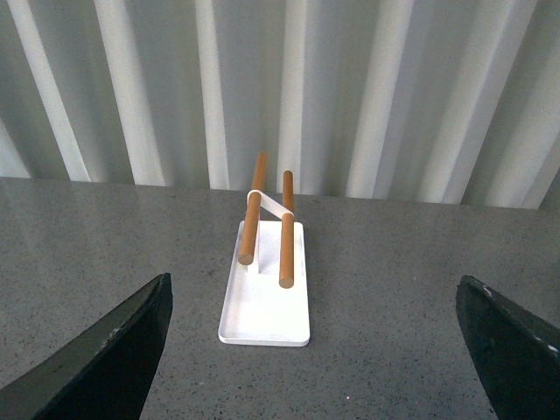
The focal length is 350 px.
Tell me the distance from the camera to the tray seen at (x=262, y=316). 43.2 cm.
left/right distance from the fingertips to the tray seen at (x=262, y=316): 3.0 cm to the left.
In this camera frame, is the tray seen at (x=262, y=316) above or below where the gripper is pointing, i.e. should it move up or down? Down.
